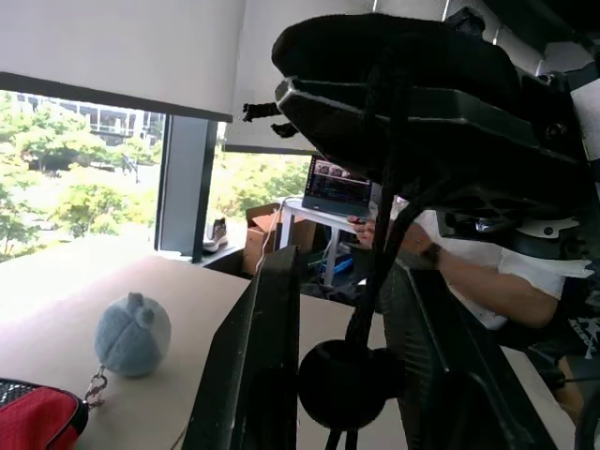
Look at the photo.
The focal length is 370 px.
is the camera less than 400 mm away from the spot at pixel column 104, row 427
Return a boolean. True
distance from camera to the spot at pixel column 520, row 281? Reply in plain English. That's 841 mm.
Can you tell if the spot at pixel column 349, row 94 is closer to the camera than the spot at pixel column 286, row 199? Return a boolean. True
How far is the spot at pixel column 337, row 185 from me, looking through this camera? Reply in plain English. Estimated at 1461 mm.
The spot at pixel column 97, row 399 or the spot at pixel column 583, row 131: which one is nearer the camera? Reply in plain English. That would be the spot at pixel column 583, row 131.
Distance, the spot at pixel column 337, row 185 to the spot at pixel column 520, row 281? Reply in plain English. It's about 771 mm.
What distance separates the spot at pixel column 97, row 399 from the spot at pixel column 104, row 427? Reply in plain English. ~31 mm
